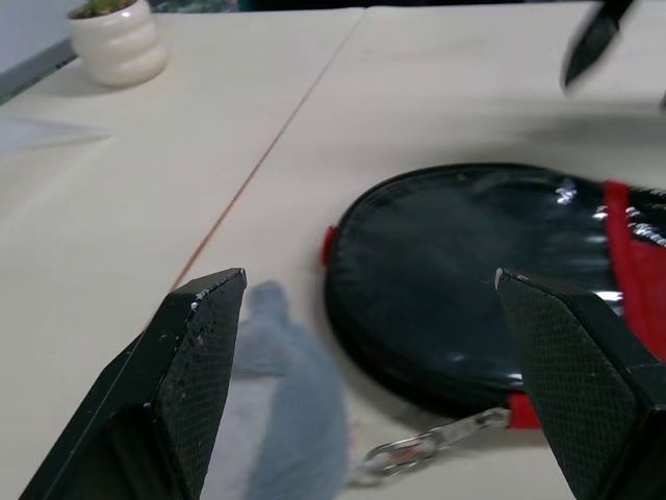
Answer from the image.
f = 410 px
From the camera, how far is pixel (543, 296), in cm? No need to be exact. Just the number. 8
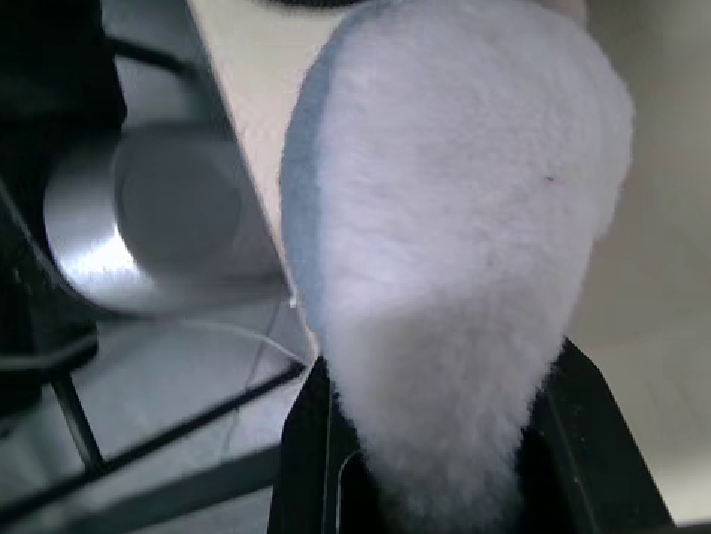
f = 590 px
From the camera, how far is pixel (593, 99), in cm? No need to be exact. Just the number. 6
